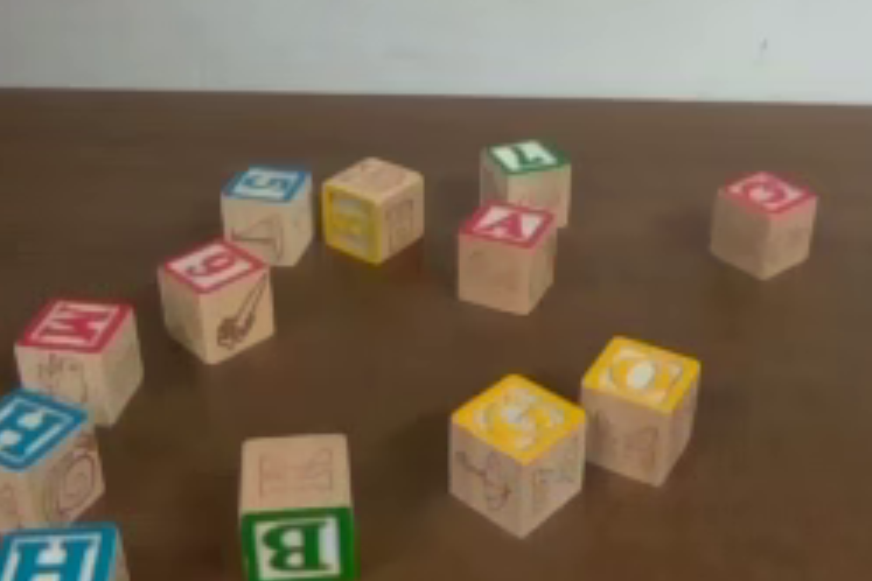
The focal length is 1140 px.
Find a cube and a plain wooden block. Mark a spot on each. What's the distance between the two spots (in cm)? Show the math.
Cube: pixel (639, 383), depth ≈ 35.1 cm
Plain wooden block: pixel (299, 509), depth ≈ 30.1 cm
Difference in the image plane ≈ 10.1 cm
Depth difference = 35.1 - 30.1 = 5.0 cm
Total distance = √(difference in the image plane² + depth difference²) = √(10.1² + 5.0²) = 11.3 cm
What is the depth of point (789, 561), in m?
0.33
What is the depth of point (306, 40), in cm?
61.1
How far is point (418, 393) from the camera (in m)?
0.39
